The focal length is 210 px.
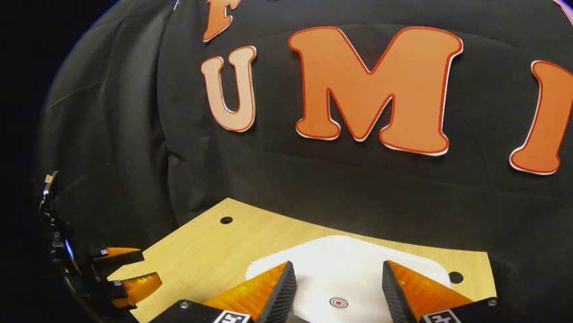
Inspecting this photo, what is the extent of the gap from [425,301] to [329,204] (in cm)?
53.0

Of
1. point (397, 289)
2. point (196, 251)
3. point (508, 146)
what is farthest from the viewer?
point (196, 251)

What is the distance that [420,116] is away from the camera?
322mm

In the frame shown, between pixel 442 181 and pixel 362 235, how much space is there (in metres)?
0.33

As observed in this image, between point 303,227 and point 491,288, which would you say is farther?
point 303,227

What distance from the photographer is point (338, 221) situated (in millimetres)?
605

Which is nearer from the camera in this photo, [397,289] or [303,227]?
[397,289]

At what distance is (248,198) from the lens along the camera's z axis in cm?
83.3

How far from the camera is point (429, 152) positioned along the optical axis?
34.0cm

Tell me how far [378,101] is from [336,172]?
22.9 centimetres

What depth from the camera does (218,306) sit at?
0.08 meters

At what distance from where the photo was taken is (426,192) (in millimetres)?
391

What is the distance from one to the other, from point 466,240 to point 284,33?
0.80 meters

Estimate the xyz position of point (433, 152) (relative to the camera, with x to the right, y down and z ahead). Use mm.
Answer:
(282, -25, 334)

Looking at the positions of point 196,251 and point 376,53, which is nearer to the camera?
point 376,53

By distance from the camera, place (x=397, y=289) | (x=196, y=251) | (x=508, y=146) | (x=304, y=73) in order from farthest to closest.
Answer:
(x=196, y=251) > (x=304, y=73) > (x=508, y=146) > (x=397, y=289)

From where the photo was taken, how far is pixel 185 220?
2.812ft

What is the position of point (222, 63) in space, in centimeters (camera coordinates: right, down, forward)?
(-22.9, -35.6, 59.1)

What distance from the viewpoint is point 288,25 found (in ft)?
1.33

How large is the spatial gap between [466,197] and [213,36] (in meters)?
0.93

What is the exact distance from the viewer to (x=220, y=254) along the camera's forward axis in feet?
1.97

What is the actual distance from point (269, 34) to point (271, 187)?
535 mm

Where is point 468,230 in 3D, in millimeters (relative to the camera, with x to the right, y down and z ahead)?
(469, 206, 363)
